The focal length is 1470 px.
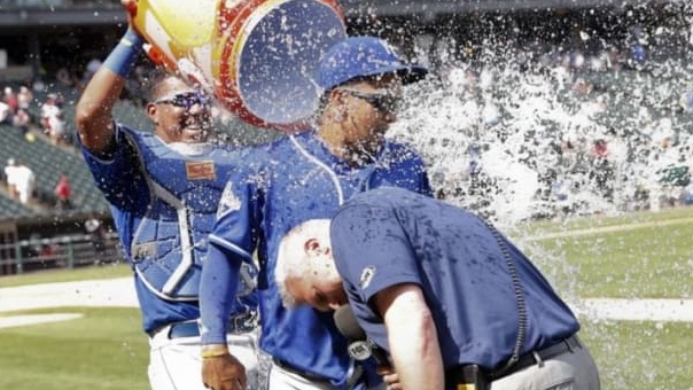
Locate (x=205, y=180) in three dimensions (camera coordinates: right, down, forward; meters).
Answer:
(-0.55, -0.06, 5.75)

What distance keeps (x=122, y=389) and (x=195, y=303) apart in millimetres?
5974

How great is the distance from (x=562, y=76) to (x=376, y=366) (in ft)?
48.8

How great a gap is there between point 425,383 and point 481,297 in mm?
280

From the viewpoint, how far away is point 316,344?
15.5ft

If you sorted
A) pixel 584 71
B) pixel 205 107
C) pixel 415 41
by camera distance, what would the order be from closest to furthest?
pixel 205 107 → pixel 415 41 → pixel 584 71

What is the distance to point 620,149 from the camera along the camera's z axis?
12.2 meters

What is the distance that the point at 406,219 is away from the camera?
360 cm

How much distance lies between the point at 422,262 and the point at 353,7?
18.7 metres

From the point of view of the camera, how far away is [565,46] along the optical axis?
31321 millimetres

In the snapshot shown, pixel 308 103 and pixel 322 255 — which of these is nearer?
pixel 322 255

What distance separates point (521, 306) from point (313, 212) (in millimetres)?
1165

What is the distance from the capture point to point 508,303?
143 inches

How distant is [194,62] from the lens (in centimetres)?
518

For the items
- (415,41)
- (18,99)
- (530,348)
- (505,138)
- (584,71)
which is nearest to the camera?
(530,348)

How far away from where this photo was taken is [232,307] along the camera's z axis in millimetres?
4869

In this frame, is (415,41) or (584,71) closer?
(415,41)

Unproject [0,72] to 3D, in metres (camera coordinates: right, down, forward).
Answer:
(-8.90, -3.14, 37.94)

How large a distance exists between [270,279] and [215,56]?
80 centimetres

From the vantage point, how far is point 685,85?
25835mm

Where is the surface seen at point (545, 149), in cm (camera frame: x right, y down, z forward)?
(115, -26, 849)

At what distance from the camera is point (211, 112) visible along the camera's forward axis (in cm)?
587
